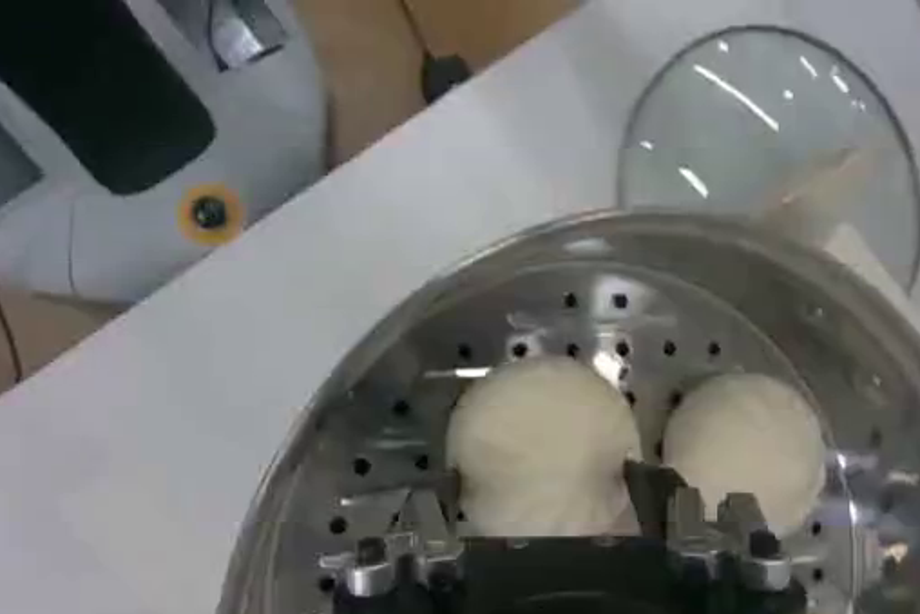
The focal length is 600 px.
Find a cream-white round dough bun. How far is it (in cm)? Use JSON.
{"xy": [745, 431], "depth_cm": 24.8}
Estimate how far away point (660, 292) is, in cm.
28.2
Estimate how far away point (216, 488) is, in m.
0.36
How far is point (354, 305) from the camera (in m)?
0.39
